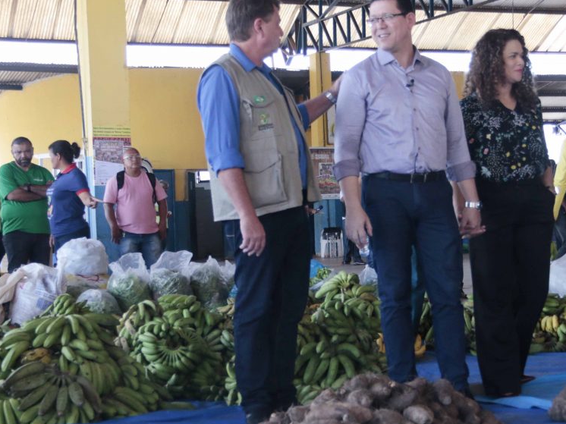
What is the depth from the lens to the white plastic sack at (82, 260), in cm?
735.5
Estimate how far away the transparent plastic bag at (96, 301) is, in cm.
655.1
